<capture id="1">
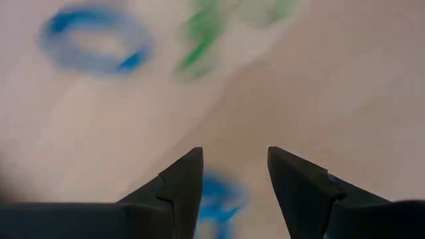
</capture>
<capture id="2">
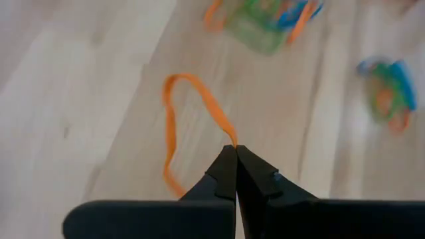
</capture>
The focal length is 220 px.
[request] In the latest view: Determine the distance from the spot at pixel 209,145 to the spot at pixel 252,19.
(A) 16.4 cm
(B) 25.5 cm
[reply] A
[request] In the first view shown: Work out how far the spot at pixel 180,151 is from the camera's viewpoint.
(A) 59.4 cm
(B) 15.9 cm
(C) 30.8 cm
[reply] B
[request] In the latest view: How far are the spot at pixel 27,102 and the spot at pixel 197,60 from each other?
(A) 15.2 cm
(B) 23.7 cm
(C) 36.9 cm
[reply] A
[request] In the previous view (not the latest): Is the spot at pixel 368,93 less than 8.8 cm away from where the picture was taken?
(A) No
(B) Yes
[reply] A
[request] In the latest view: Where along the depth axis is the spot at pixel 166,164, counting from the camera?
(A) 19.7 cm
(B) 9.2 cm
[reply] A
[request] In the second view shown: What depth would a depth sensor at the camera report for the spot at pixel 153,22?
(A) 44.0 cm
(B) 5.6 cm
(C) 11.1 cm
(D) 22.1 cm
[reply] D
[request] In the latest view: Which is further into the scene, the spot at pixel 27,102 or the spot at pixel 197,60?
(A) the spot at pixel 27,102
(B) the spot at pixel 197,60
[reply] B
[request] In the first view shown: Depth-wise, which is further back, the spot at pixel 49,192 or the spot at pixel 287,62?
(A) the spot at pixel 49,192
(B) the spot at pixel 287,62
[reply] A
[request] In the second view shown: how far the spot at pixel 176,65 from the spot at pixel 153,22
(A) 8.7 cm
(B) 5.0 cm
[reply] B
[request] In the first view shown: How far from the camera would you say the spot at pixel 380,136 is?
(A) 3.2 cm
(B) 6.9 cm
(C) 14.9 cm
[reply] C
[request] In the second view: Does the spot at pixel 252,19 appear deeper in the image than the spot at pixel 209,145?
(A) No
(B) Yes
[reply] B
